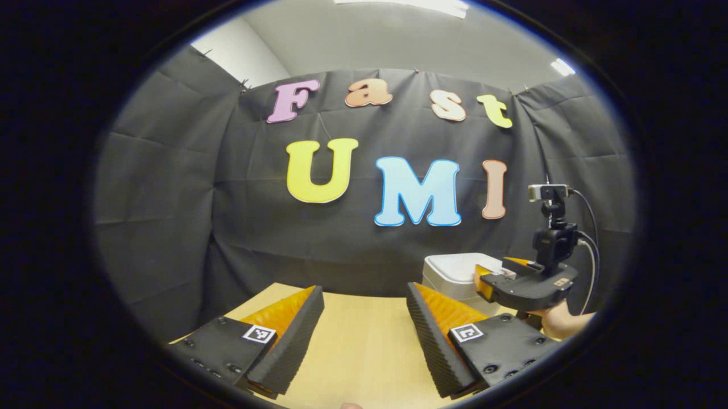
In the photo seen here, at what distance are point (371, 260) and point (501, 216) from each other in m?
0.69

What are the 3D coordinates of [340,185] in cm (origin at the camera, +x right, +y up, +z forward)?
(-8.8, 12.5, 77.4)

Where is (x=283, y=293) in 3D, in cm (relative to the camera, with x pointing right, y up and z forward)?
(-36.5, -44.5, 72.3)

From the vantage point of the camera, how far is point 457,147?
73.0cm

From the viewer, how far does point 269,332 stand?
0.06m

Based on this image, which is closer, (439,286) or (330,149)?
(439,286)

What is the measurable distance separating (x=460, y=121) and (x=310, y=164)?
2.618ft

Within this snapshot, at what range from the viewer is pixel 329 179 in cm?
78.3

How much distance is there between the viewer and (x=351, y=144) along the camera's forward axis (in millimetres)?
768

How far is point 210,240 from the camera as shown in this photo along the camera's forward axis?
2.576ft

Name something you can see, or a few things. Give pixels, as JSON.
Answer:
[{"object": "garbage bin", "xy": [455, 272]}]

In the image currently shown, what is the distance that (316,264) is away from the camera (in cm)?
78.1

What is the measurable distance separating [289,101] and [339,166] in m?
0.57

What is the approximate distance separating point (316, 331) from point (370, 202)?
0.62 meters

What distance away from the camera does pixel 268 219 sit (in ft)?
2.60

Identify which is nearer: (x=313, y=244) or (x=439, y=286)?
(x=439, y=286)

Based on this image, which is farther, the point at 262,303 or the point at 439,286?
the point at 262,303

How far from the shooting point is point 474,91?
716 millimetres
